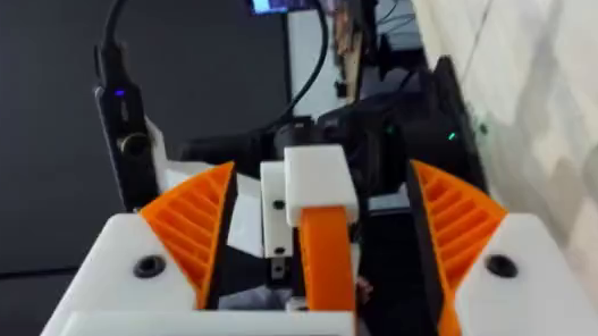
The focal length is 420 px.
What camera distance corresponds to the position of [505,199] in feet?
1.15

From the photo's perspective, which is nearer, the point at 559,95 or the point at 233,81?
the point at 559,95

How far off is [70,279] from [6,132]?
1.01m

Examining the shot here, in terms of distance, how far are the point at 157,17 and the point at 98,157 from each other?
3.158 ft

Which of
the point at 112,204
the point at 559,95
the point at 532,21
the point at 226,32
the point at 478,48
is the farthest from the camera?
the point at 226,32

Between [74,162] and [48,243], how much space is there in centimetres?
45.4

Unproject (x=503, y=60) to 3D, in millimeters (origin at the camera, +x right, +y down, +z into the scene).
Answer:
(165, -87, 327)

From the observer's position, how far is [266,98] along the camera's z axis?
2.40 m

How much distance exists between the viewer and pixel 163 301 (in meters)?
0.13

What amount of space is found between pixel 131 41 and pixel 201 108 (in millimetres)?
687

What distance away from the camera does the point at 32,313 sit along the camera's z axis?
6.943 ft

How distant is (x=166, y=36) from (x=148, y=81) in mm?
324

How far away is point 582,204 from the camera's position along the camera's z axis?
0.25 meters

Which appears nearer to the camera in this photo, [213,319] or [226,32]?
[213,319]

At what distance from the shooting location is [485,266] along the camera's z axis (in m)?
0.14

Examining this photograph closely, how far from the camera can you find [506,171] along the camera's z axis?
13.46 inches

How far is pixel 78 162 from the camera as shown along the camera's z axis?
94.18 inches

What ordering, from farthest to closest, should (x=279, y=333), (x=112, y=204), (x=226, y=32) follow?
(x=226, y=32), (x=112, y=204), (x=279, y=333)

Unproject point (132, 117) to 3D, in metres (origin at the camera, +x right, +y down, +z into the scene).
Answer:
(-0.116, -0.035, 0.293)

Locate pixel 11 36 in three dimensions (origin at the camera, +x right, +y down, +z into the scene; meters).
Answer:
(-1.861, -0.854, 2.733)

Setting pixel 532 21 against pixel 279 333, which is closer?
pixel 279 333

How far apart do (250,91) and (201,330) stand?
236.9cm

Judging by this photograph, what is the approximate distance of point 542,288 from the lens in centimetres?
13.1
